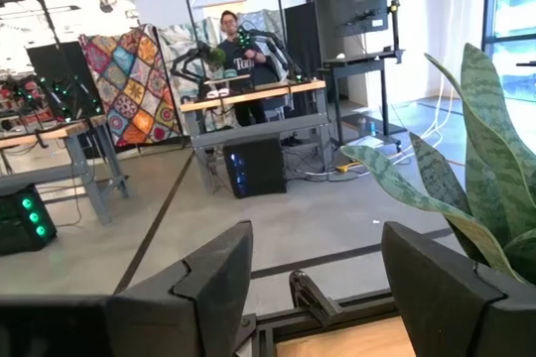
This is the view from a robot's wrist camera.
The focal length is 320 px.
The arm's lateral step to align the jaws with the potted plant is 11.5 cm to the right.
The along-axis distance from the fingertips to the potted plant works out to 5.6 cm.
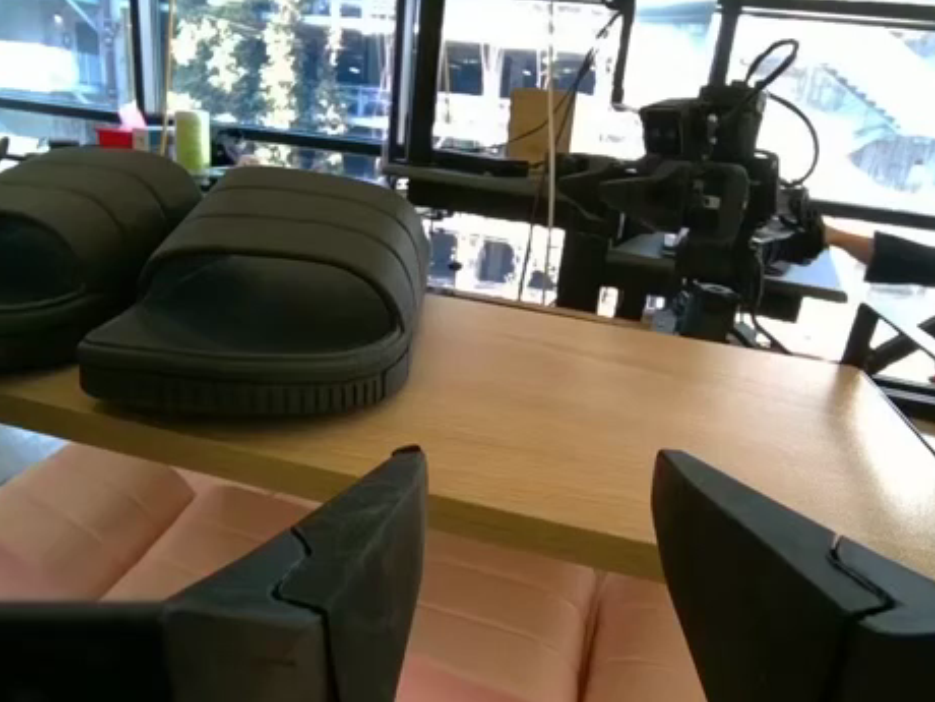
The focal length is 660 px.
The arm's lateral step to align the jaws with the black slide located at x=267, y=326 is 8.5 cm to the left.
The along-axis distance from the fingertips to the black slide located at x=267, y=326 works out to 12.0 cm.
